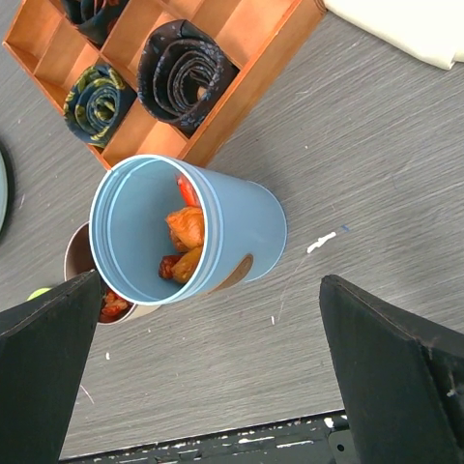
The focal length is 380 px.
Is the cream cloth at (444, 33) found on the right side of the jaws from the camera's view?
yep
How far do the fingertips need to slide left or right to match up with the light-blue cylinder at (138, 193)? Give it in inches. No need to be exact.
left 2 inches
